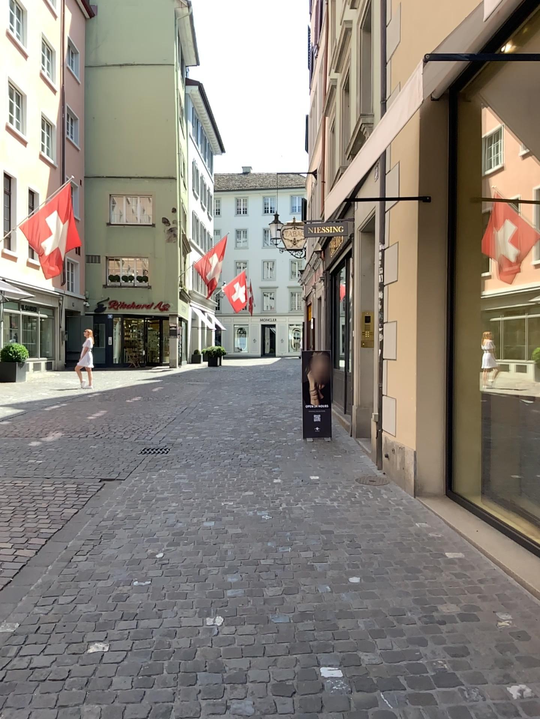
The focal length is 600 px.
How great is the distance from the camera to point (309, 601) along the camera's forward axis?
3.12 meters

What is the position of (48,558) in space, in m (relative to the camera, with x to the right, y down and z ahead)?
(-1.40, 1.27, 3.77)

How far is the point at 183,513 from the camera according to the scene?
4641mm

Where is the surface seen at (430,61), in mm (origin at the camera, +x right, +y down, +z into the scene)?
(692, -1287, 2613)

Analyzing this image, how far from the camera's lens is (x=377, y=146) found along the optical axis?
3264 millimetres

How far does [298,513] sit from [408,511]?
33.0 inches

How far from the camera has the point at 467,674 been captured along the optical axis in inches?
96.0

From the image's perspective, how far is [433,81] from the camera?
2619 millimetres

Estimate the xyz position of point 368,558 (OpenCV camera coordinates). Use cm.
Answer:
(60, 124, 369)

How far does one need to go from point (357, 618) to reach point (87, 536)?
2103mm

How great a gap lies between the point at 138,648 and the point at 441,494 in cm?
289

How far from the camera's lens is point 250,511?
4.68 m

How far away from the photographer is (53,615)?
3.02 meters

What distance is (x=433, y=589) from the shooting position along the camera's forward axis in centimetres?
325

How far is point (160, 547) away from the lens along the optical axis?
395cm

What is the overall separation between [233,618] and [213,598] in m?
0.25
